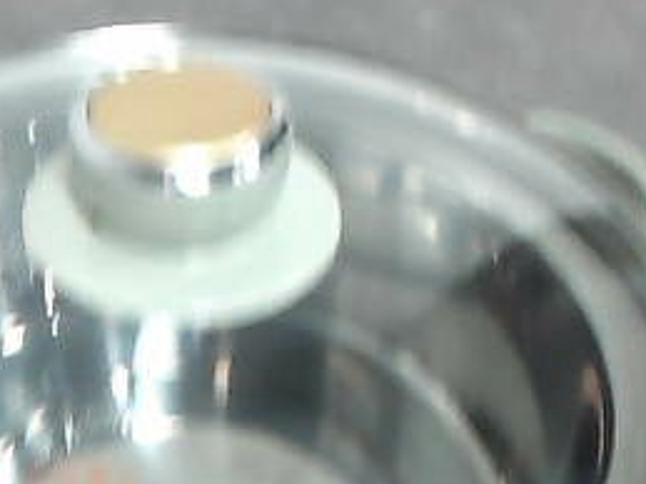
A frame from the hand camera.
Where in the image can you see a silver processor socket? I don't see any silver processor socket in this image.
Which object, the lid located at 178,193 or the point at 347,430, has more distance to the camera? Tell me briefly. The point at 347,430, by depth.
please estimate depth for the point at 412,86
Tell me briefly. Estimated at 0.350 metres.
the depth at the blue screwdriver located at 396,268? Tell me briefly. I'd need a view that shows the blue screwdriver, and this one doesn't.
